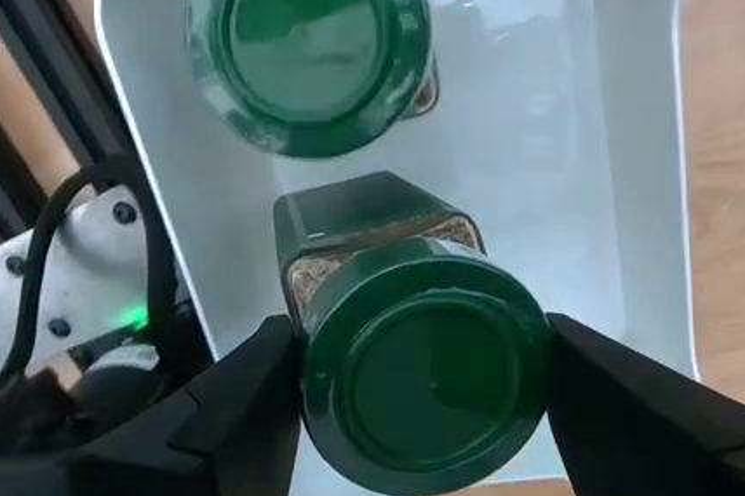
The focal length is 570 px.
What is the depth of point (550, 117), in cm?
20.2
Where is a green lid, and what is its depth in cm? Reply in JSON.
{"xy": [425, 362], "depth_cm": 8.9}
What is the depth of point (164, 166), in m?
0.154
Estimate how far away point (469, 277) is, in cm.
8.8
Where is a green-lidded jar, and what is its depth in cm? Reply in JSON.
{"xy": [310, 25], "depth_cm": 9.4}
